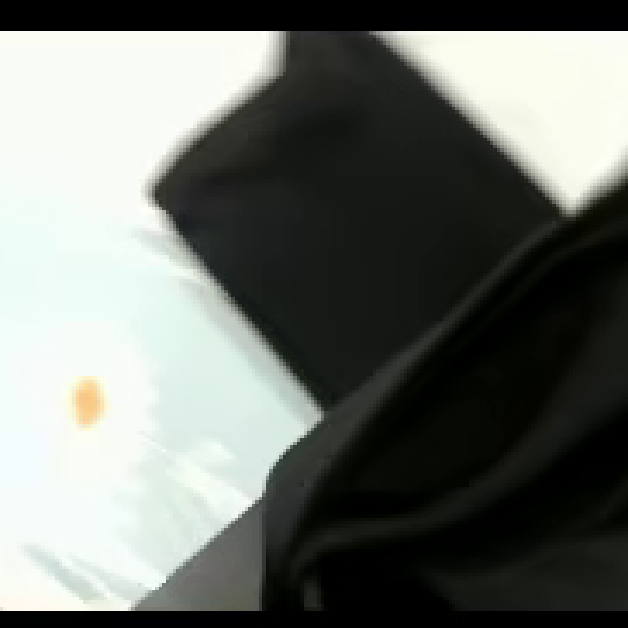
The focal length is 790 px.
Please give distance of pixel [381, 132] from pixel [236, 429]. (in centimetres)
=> 20 cm
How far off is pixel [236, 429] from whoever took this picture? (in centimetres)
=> 50 cm
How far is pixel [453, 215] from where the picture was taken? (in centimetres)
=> 43 cm
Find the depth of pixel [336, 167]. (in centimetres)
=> 47 cm
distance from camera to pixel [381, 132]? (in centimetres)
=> 46 cm
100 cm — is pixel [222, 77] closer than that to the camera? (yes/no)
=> Yes
